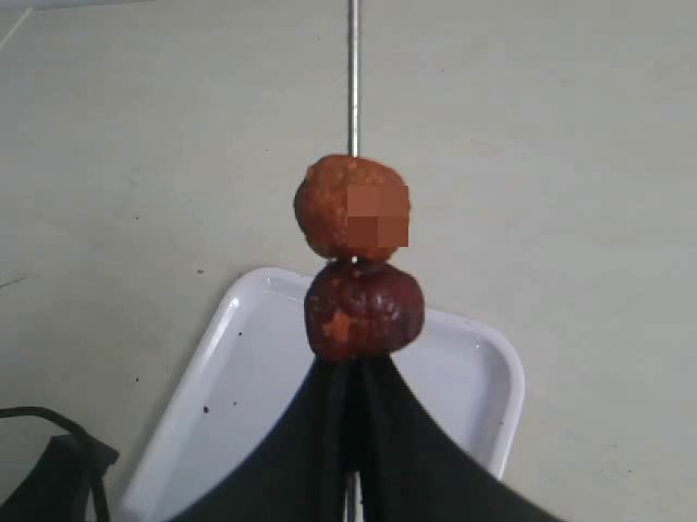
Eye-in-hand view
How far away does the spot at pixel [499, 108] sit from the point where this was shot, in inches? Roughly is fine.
approximately 13 in

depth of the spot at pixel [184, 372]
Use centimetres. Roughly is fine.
approximately 34 cm

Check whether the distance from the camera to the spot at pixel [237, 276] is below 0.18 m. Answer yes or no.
no

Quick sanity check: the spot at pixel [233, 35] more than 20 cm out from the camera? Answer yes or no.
yes

